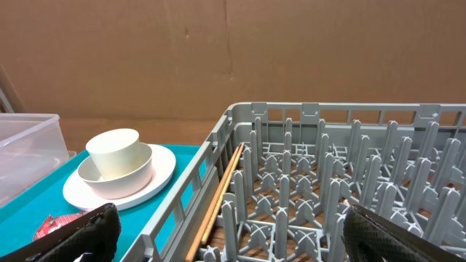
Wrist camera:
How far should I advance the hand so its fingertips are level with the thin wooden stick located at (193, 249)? Approximately 10.8 cm.
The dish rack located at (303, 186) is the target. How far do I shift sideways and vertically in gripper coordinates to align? Move 10.5 cm to the right and 14.9 cm down.
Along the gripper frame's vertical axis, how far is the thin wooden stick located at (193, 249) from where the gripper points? You'd move 15.6 cm down.
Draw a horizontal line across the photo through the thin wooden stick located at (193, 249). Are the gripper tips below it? No.
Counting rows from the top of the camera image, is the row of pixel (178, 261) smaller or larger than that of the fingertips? The row number is larger for pixel (178, 261).
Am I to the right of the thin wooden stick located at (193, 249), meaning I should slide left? Yes
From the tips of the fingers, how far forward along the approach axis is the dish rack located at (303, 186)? 21.1 cm more.
